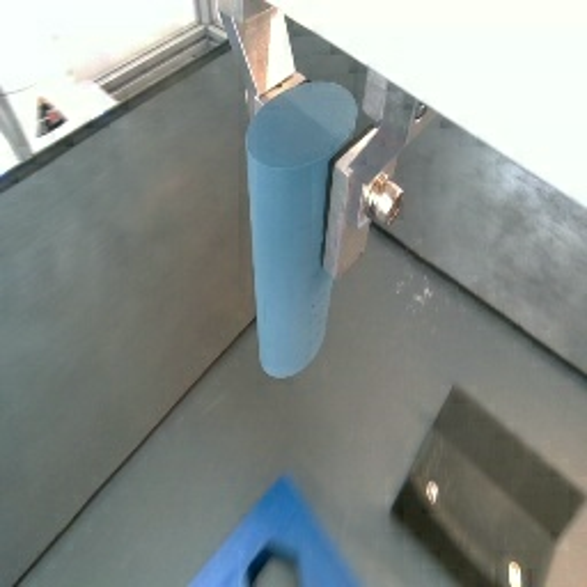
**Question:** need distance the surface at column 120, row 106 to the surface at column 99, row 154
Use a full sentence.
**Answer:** From the surface at column 120, row 106 to the surface at column 99, row 154 it is 4.8 centimetres.

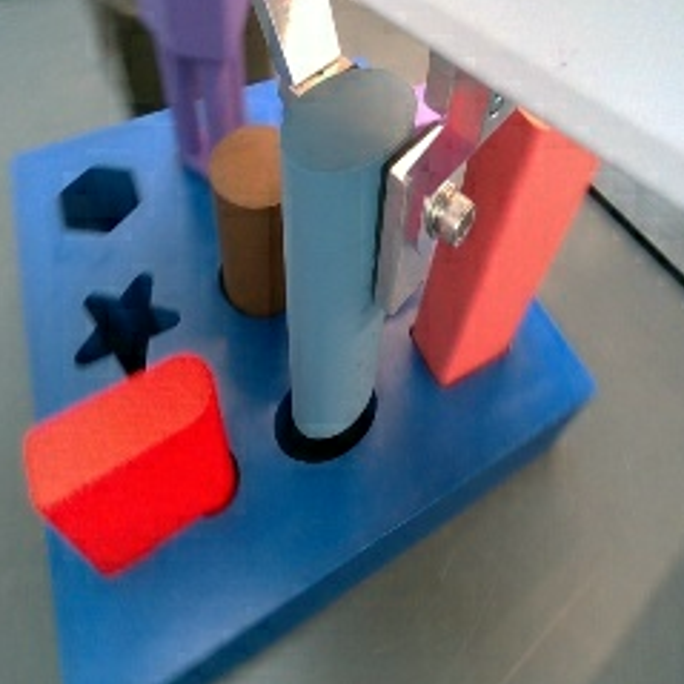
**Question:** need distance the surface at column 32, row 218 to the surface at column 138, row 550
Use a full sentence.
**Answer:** From the surface at column 32, row 218 to the surface at column 138, row 550 it is 15.3 centimetres.

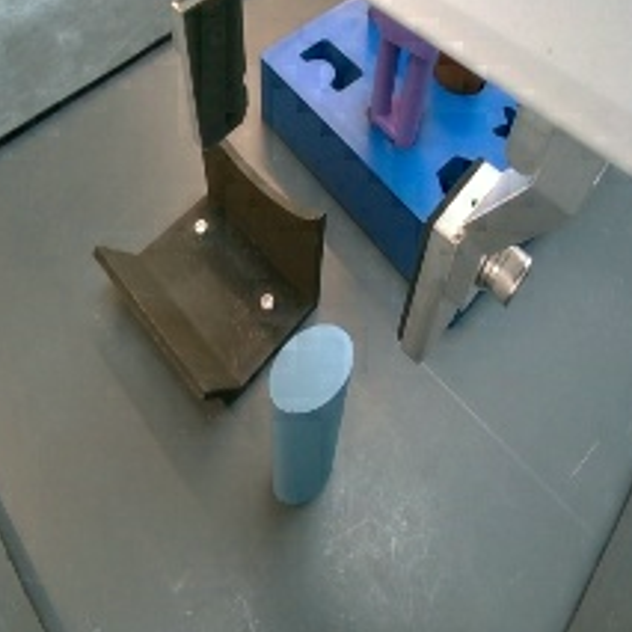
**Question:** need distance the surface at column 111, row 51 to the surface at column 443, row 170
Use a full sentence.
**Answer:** From the surface at column 111, row 51 to the surface at column 443, row 170 it is 33.3 centimetres.

